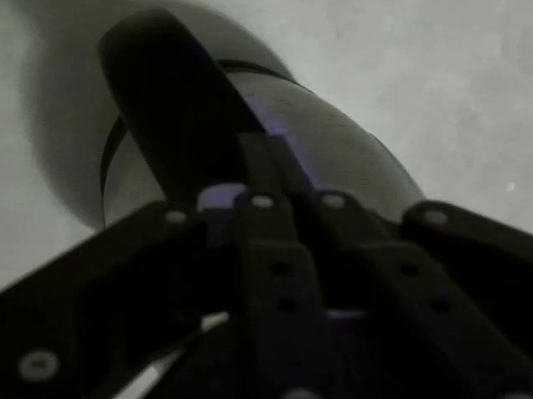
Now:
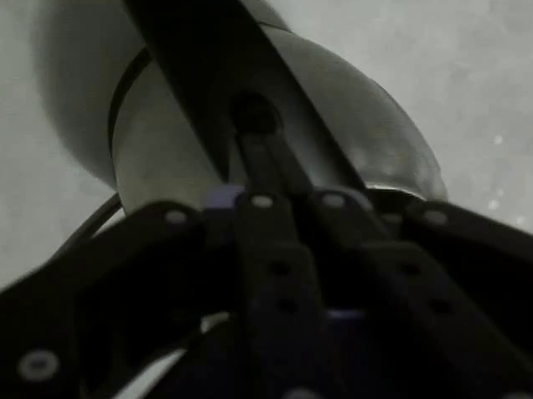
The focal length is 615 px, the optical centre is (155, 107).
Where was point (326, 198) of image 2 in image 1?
on the gripper
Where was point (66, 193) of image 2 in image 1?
[56, 243]
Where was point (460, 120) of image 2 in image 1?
[470, 167]
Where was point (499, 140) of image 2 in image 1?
[511, 186]
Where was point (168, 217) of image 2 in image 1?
on the gripper
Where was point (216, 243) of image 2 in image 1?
on the gripper
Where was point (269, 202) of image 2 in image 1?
on the gripper
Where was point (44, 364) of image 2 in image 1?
on the gripper
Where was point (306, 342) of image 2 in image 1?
on the gripper
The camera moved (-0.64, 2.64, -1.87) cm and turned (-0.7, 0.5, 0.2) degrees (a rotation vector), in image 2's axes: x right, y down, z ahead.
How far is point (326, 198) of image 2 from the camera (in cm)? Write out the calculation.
Match in image 1: it moves with the camera, so can't triangulate
Depth ≈ 12.9 cm
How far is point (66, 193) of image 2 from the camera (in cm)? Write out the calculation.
Match in image 1: (56, 243)
Lens distortion: small
With the camera's turn undone = (56, 243) rotated by (0.7, -0.5, -0.2) degrees = (51, 236)
Disparity in y = 236 − 193 = 43 px
Pixels from centre = 236 − 107 = 129 px
Depth = (focal length × move down − pixels from centre × move ahead) / disparity = (615 × 2.64 − 129 × (-1.87)) / 43 = (1623.6 − (-241.23)) / 43 = 1864.83 / 43 = 43.4 cm
